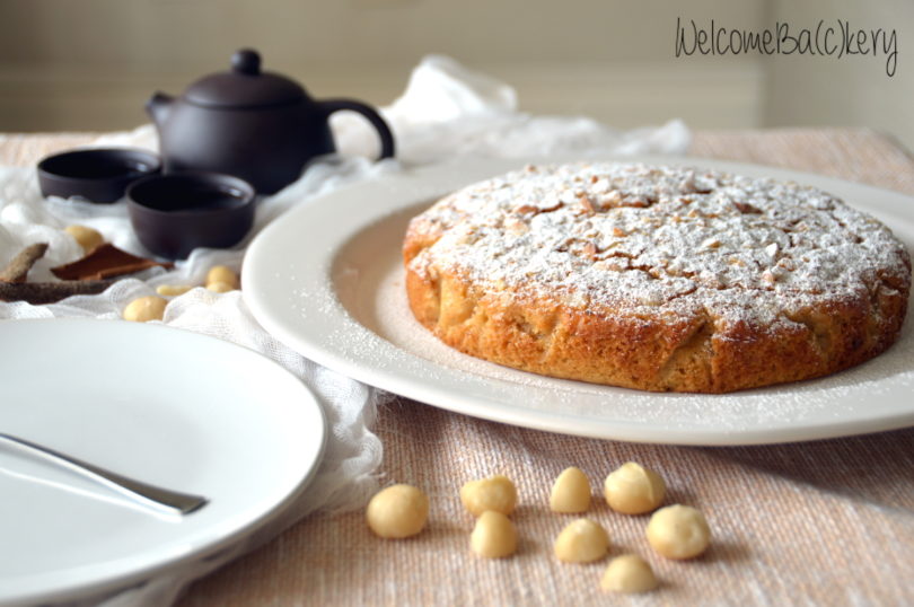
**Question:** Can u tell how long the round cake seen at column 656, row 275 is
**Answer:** around 20.6 centimetres

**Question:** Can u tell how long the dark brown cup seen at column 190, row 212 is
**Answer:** around 6.1 centimetres

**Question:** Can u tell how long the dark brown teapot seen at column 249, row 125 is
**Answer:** around 12.9 centimetres

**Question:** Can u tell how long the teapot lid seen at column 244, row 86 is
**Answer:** around 6.2 centimetres

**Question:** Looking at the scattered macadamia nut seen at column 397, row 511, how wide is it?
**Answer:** around 1.8 centimetres

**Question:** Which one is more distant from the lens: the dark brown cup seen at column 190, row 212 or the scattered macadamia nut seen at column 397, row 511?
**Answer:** the dark brown cup

